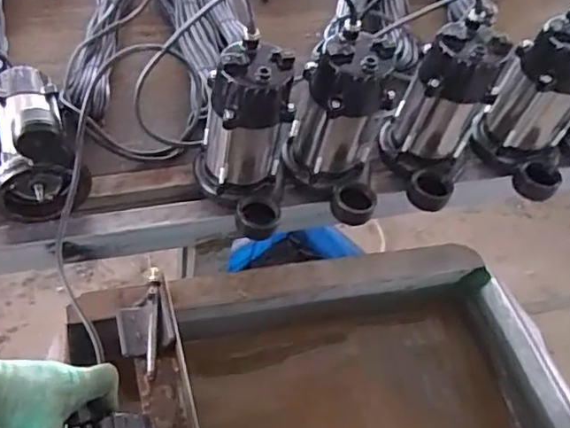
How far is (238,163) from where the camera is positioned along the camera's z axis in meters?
0.75

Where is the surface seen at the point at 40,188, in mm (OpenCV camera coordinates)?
(-306, -33, 700)

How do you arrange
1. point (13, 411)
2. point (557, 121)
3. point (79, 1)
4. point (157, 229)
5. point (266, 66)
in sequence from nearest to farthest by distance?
point (13, 411) → point (266, 66) → point (157, 229) → point (557, 121) → point (79, 1)

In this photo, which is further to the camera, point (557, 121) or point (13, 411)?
point (557, 121)

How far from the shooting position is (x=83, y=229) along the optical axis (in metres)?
0.71

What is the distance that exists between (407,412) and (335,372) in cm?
10.1

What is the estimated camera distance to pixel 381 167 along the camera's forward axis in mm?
893

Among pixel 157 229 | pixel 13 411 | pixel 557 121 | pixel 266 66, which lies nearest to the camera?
pixel 13 411

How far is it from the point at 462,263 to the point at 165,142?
425mm

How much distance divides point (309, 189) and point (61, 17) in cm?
58.4

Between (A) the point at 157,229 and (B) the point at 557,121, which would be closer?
(A) the point at 157,229

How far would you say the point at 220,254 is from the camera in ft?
2.82

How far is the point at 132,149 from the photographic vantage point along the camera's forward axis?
804mm

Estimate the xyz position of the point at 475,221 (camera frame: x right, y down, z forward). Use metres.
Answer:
(0.565, 0.026, 1.930)

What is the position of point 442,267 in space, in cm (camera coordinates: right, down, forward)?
(19.7, 6.9, 80.5)

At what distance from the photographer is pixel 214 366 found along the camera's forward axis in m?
0.80

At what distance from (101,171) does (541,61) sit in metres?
0.58

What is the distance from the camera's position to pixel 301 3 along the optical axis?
1.05m

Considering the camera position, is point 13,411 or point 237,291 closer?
point 13,411

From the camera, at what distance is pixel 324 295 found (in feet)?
2.54

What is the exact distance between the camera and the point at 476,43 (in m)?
0.78

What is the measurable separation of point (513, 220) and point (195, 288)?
144.5 cm

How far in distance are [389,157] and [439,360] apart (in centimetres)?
28.3
